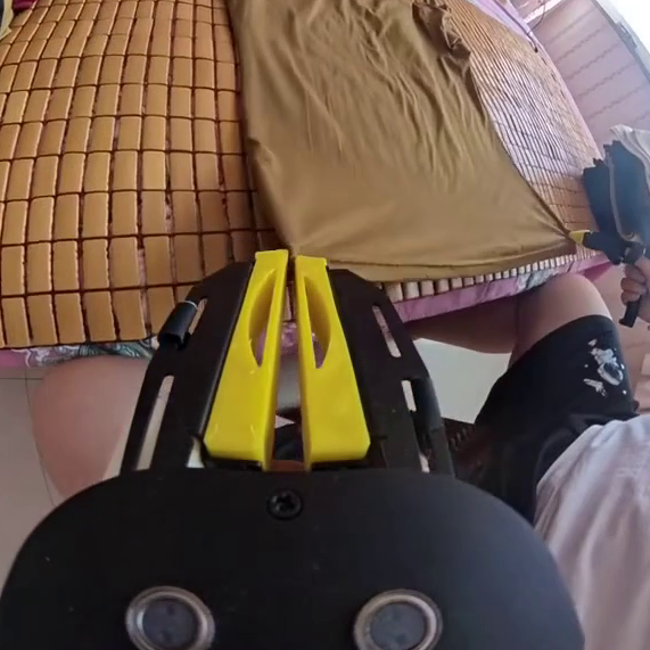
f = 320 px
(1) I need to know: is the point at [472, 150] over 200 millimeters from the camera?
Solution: yes
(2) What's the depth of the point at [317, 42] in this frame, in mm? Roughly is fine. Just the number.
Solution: 330
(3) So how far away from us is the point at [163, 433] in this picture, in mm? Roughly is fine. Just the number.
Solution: 65
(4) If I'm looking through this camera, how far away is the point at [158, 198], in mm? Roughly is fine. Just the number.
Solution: 241
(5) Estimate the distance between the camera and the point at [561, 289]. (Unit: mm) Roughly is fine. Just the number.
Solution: 497
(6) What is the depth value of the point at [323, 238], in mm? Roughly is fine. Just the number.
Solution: 310
